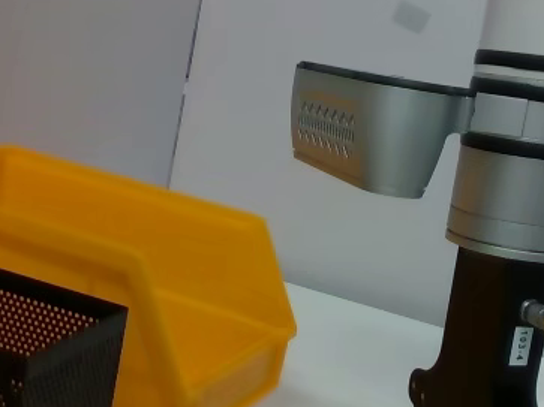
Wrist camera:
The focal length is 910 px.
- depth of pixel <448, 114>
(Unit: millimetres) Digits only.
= 363
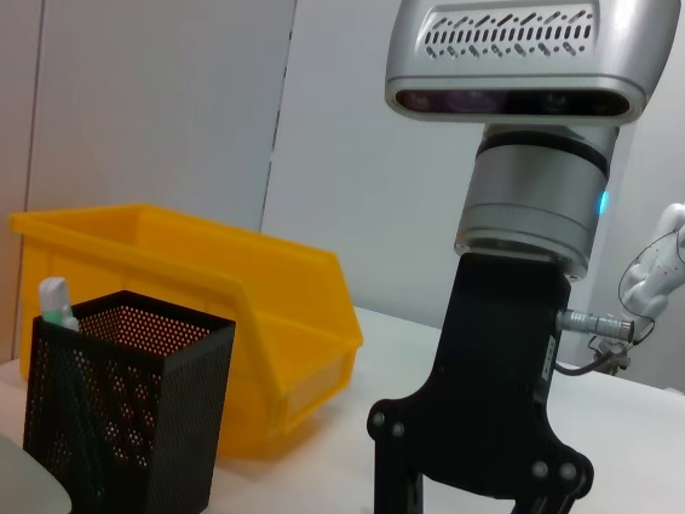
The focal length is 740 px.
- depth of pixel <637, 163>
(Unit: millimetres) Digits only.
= 2469
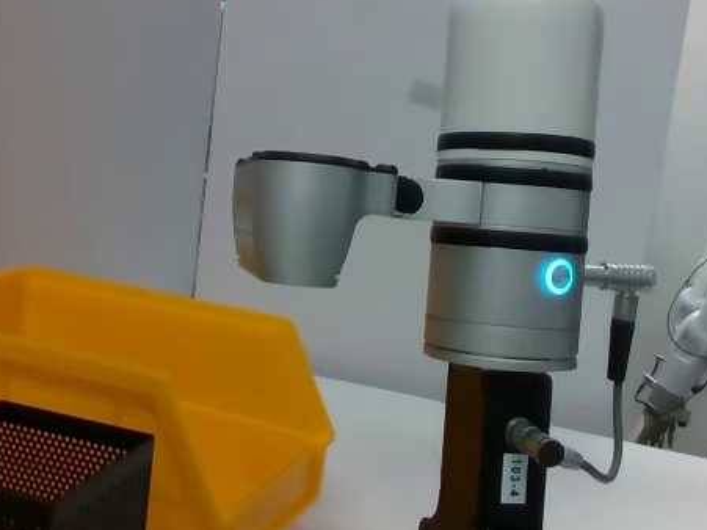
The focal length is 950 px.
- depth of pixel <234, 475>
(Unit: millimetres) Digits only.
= 543
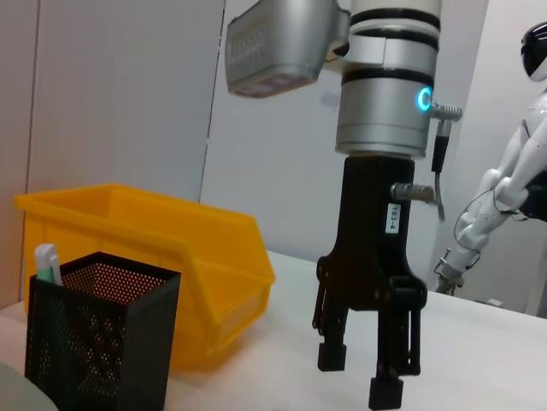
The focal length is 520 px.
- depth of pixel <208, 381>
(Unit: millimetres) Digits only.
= 447
